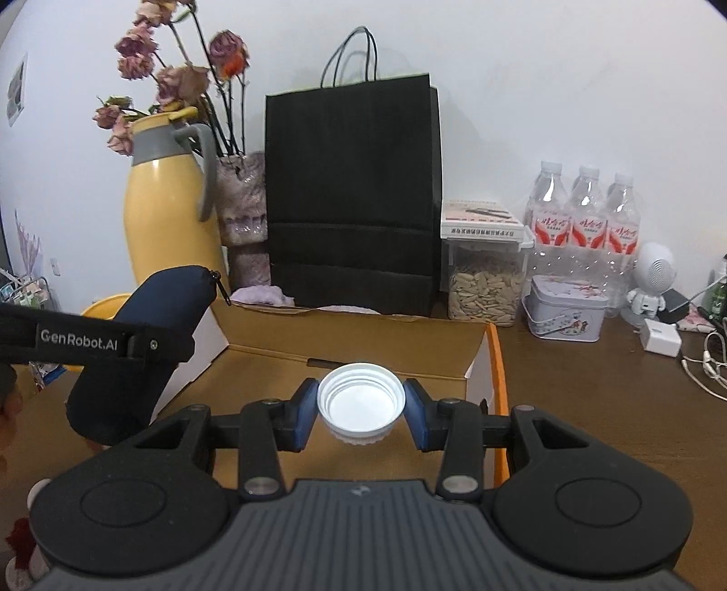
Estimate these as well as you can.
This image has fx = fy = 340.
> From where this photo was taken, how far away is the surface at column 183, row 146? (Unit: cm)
36.5 centimeters
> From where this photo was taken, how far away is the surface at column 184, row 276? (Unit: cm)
21.1 centimeters
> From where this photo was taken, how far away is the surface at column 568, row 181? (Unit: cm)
41.5 centimeters
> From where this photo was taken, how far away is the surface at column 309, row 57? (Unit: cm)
46.0 centimeters
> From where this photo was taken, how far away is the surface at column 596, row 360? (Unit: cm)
34.3 centimeters
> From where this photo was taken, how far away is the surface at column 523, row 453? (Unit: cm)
6.9 centimeters
